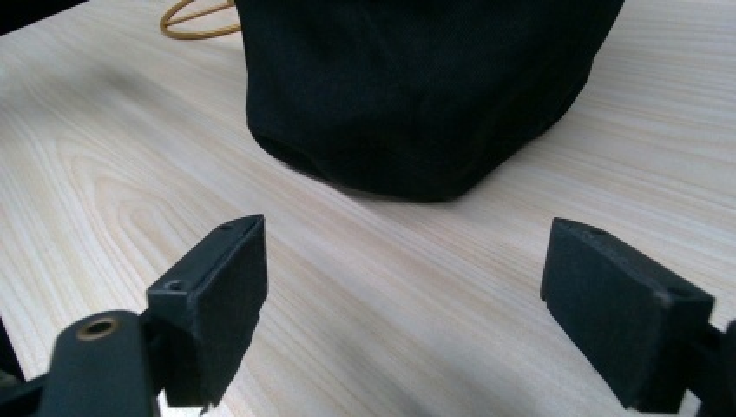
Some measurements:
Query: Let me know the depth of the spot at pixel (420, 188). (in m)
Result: approximately 0.169 meters
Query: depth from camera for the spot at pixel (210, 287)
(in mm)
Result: approximately 63 millimeters
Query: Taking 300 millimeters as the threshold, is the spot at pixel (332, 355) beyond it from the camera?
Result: no
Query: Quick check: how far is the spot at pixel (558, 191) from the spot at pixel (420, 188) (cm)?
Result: approximately 6.0 centimeters
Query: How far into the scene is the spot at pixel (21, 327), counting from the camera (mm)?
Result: approximately 170 millimeters
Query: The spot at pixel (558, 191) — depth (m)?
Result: approximately 0.165 meters
